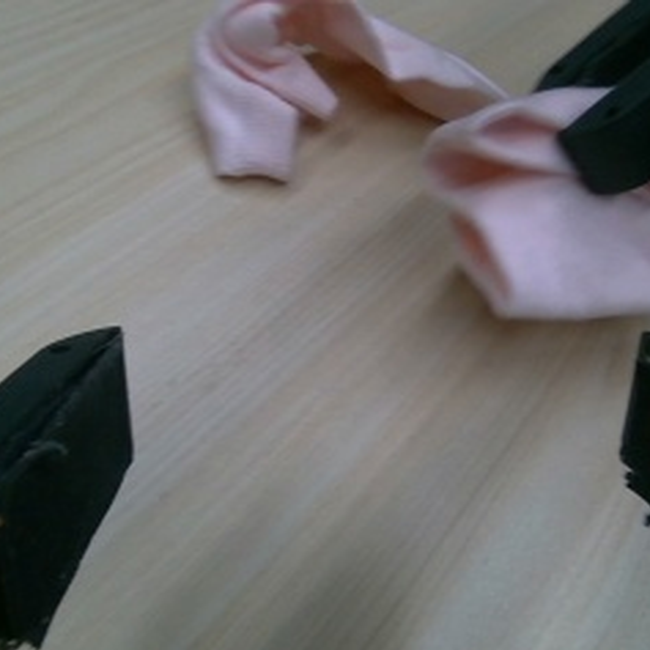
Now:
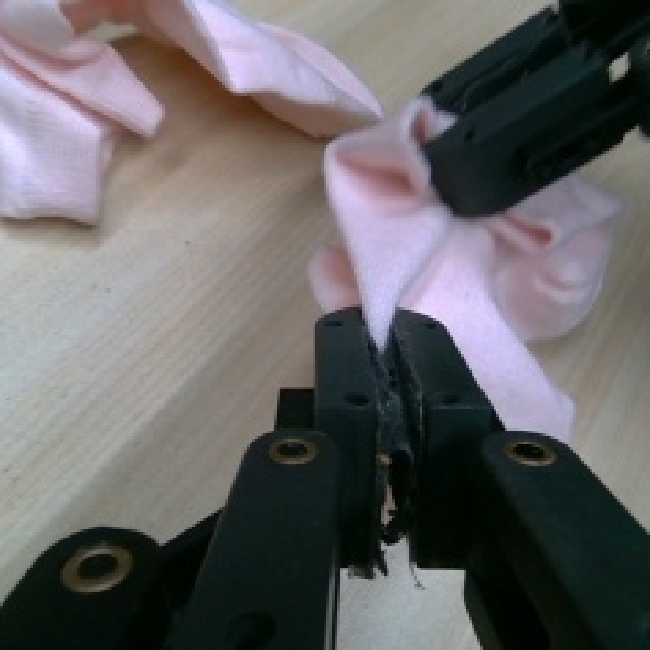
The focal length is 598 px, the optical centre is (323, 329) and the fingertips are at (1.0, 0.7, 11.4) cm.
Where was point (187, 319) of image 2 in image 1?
[359, 251]
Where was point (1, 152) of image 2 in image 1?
[222, 127]
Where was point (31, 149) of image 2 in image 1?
[244, 124]
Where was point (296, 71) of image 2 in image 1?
[442, 64]
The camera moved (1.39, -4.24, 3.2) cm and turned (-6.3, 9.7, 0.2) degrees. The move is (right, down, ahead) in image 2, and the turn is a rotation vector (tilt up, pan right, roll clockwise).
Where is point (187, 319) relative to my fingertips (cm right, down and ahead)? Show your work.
Same point in image 1: (359, 251)
Lens distortion: small
With the camera's turn undone = (359, 251) rotated by (6.3, -9.7, -0.2) degrees = (257, 182)
Shift in y = 182 - 319 = -137 px
Pixels from centre = 182 - 329 = -147 px
Depth = (focal length × move down - pixels from centre × move ahead) / shift = (598 × (-4.24) - (-147) × 3.2) / (-137) = (-2535.52 - (-470.4)) / (-137) = -2065.12 / (-137) = 15.1 cm
Right of the camera = (x - centre x) × depth / focal length = (187 - 323) × 15.1 / 598 = -3.4 cm
Down from the camera = (y - centre y) × depth / focal length = (319 - 329) × 15.1 / 598 = -0.3 cm
From the fingertips = (right, down, depth) - fingertips = (-3.4, -0.3, 15.1) - (1.0, 0.7, 11.4) = (-4.4, -1.0, 3.7) cm
Between the fingers? no
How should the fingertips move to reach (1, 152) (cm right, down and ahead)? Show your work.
Same point in image 1: (222, 127)
Lens distortion: small
With the camera's turn undone = (222, 127) rotated by (6.3, -9.7, -0.2) degrees = (105, 40)
Shift in y = 40 - 152 = -112 px
Pixels from centre = 40 - 329 = -289 px
Depth = (focal length × move down - pixels from centre × move ahead) / shift = (598 × (-4.24) - (-289) × 3.2) / (-112) = (-2535.52 - (-924.8)) / (-112) = -1610.72 / (-112) = 14.4 cm
Right of the camera = (x - centre x) × depth / focal length = (1 - 323) × 14.4 / 598 = -7.8 cm
Down from the camera = (y - centre y) × depth / focal length = (152 - 329) × 14.4 / 598 = -4.3 cm
From the fingertips = (right, down, depth) - fingertips = (-7.8, -4.3, 14.4) - (1.0, 0.7, 11.4) = (-8.8, -5.0, 3.0) cm
Between the fingers? no
